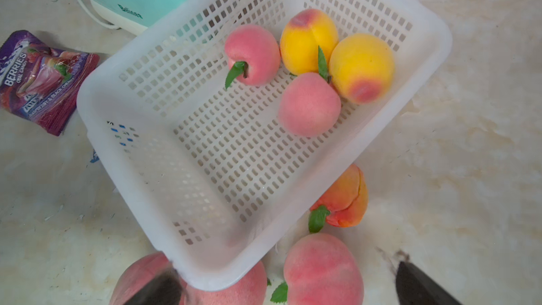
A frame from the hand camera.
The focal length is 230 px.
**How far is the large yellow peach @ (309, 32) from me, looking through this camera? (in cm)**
28.9

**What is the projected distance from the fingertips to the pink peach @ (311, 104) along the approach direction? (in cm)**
19.7

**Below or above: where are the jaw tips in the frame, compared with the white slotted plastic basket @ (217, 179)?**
below

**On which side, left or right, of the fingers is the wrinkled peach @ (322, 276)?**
right

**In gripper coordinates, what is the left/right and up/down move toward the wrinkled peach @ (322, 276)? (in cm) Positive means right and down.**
[3.1, 10.1]

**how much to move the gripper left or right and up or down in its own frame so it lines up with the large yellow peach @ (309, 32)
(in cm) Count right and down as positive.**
[2.5, -8.4]

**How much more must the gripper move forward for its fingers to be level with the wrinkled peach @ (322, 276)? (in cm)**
7.5

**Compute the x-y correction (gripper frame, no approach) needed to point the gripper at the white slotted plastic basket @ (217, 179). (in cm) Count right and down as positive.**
[-9.8, 8.5]

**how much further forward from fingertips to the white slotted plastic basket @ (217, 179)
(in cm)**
19.7

